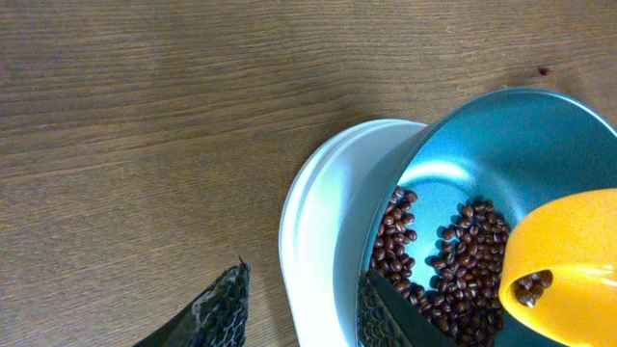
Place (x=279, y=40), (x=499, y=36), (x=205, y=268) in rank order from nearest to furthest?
(x=205, y=268) → (x=279, y=40) → (x=499, y=36)

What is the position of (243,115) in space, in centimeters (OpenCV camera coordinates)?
(-4.1, -3.7, 19.6)

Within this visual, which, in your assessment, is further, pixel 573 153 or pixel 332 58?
pixel 332 58

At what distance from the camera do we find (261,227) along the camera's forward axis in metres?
0.196

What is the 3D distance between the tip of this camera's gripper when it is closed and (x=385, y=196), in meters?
0.041

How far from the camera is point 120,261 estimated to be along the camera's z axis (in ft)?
0.562

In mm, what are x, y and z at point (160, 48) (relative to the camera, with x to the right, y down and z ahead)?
(-88, -74, 183)

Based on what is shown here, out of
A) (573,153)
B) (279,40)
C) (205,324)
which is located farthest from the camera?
(279,40)

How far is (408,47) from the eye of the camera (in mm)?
236

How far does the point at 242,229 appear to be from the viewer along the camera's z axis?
7.56 inches

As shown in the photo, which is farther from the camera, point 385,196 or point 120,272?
point 120,272

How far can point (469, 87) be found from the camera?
0.826ft

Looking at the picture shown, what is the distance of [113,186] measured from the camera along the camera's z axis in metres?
0.172

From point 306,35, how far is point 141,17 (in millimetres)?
101

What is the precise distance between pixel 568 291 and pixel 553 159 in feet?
0.260

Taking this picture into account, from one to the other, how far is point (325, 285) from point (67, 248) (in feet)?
0.456

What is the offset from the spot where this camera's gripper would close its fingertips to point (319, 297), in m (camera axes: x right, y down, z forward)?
(0.007, 0.035, 0.078)

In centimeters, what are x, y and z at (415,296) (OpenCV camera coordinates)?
(6.0, 6.9, 17.5)

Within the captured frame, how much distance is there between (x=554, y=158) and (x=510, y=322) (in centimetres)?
10.3

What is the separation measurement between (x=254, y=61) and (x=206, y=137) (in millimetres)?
58

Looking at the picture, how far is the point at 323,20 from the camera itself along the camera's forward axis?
216 mm

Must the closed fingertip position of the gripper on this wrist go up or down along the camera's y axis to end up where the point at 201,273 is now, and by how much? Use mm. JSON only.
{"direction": "down", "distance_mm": 24}

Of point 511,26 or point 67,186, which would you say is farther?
point 511,26

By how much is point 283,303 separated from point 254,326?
22mm

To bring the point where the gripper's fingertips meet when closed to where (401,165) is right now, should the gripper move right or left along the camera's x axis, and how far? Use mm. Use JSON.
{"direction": "right", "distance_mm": 35}

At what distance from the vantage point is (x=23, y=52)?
6.43 inches

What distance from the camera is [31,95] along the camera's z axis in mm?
163
